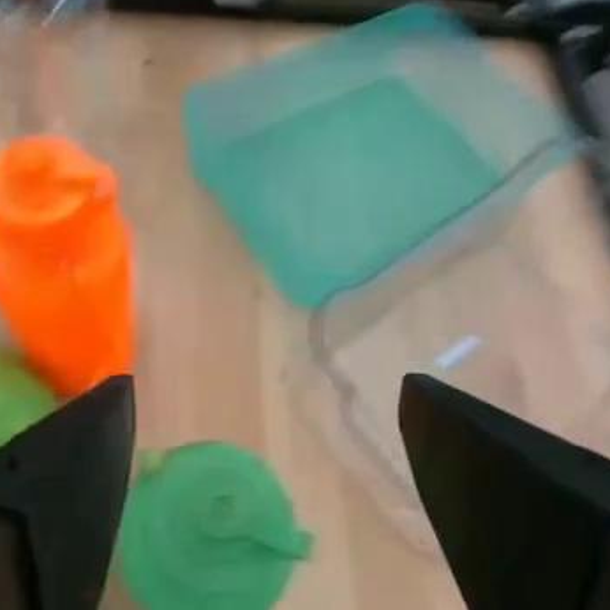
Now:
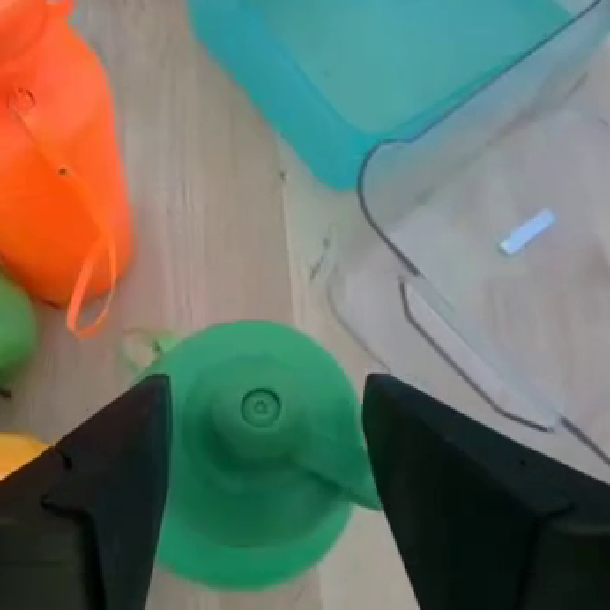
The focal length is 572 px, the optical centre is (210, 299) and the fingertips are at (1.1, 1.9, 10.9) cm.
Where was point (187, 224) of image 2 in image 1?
[181, 327]
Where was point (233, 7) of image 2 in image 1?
[228, 165]
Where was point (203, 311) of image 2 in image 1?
[189, 408]
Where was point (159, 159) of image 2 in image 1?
[158, 273]
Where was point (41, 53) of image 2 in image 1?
[88, 232]
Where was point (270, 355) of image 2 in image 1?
[234, 469]
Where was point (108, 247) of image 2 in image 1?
[118, 357]
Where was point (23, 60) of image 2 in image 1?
[76, 239]
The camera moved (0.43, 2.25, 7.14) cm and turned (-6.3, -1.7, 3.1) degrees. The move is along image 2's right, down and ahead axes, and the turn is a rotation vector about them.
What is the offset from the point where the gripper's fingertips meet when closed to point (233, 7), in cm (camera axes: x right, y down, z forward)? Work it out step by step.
In image 1: (228, 165)
Lens distortion: small
Without the rotation = (228, 165) rotated by (6.3, 1.7, -3.1) degrees = (237, 95)
Shift in y = 95 - 7 = 88 px
Pixels from centre = 95 - 299 = -204 px
Depth = (focal length × move down - pixels from centre × move ahead) / shift = (572 × 2.25 - (-204) × 7.14) / 88 = (1287 - (-1456.56)) / 88 = 2743.56 / 88 = 31.2 cm
Right of the camera = (x - centre x) × depth / focal length = (233 - 210) × 31.2 / 572 = 1.3 cm
Down from the camera = (y - centre y) × depth / focal length = (7 - 299) × 31.2 / 572 = -15.9 cm
Offset = (right, down, depth) - fingertips = (1.3, -15.9, 31.2) - (1.1, 1.9, 10.9) = (0.2, -17.8, 20.3) cm
Is that point where the fingertips would close? no
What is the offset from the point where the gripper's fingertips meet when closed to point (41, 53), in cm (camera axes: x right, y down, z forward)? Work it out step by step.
In image 1: (88, 232)
Lens distortion: small
Without the rotation = (88, 232) rotated by (6.3, 1.7, -3.1) degrees = (98, 174)
Shift in y = 174 - 53 = 121 px
Pixels from centre = 174 - 299 = -125 px
Depth = (focal length × move down - pixels from centre × move ahead) / shift = (572 × 2.25 - (-125) × 7.14) / 121 = (1287 - (-892.5)) / 121 = 2179.5 / 121 = 18.0 cm
Right of the camera = (x - centre x) × depth / focal length = (41 - 210) × 18.0 / 572 = -5.3 cm
Down from the camera = (y - centre y) × depth / focal length = (53 - 299) × 18.0 / 572 = -7.7 cm
Offset = (right, down, depth) - fingertips = (-5.3, -7.7, 18.0) - (1.1, 1.9, 10.9) = (-6.4, -9.6, 7.1) cm
Is that point where the fingertips would close? no
